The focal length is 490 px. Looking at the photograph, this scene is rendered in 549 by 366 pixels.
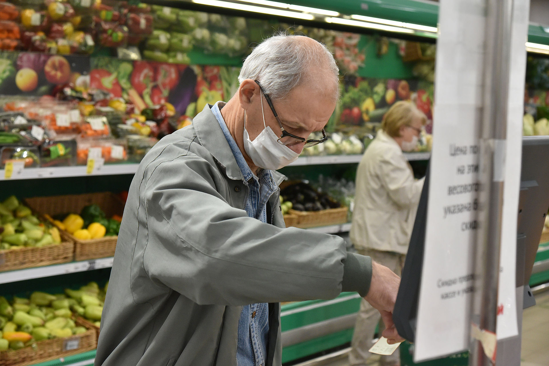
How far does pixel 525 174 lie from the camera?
3.11 ft

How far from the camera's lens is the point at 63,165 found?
8.72 feet

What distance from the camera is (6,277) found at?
2.53 metres

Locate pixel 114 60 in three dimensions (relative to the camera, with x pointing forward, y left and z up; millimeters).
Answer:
(3314, 1086, 833)

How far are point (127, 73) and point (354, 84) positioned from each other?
215 centimetres

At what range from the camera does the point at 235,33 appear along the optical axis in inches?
149

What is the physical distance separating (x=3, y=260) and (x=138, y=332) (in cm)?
172

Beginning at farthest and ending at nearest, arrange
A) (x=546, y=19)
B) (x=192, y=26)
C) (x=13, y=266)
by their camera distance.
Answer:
(x=546, y=19) → (x=192, y=26) → (x=13, y=266)

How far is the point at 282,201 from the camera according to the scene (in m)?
3.94

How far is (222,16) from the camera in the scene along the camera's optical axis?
12.0 ft

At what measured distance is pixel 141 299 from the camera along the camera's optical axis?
1139mm

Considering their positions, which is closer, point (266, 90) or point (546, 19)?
point (266, 90)

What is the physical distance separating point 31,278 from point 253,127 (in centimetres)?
217

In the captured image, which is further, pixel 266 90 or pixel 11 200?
pixel 11 200

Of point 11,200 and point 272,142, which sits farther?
point 11,200

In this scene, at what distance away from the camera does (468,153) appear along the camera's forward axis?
2.03 ft

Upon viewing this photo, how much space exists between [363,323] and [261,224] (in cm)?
283

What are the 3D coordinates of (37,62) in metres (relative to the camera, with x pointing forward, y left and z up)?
(2.97, 1.44, 0.73)

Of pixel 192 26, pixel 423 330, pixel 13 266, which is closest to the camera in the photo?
pixel 423 330

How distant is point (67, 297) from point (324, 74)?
2.68 m

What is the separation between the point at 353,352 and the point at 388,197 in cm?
115

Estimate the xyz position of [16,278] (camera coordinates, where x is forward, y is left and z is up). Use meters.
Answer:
(2.56, 1.36, -0.50)

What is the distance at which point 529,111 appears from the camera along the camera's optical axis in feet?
20.8
